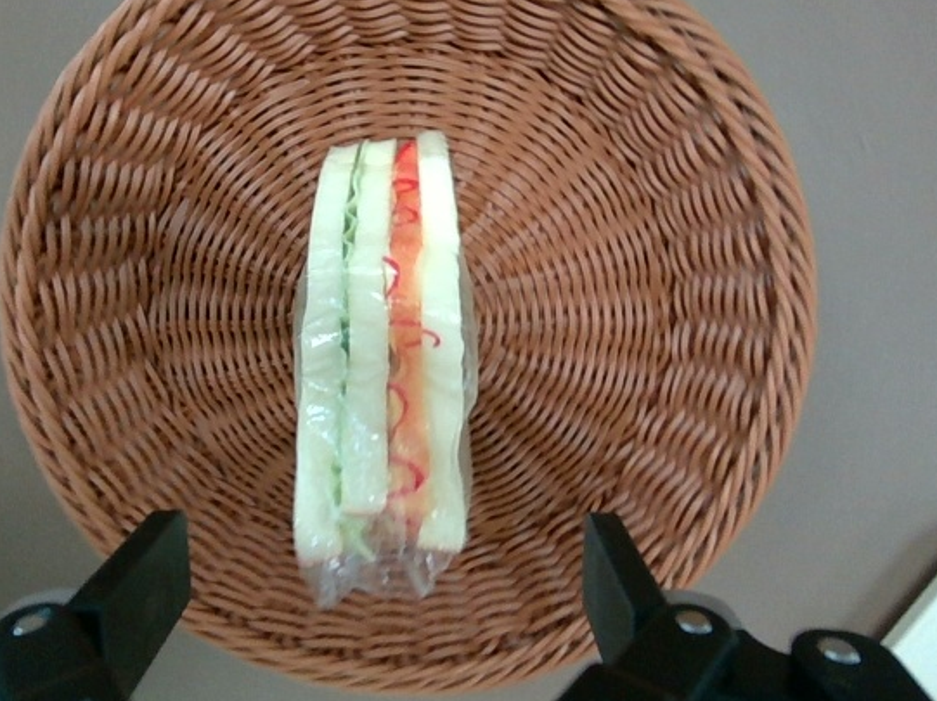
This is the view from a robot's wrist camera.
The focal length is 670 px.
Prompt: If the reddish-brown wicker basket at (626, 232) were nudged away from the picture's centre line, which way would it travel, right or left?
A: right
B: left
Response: A: right

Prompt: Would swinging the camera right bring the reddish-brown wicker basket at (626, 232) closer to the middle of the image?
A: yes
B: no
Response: A: yes

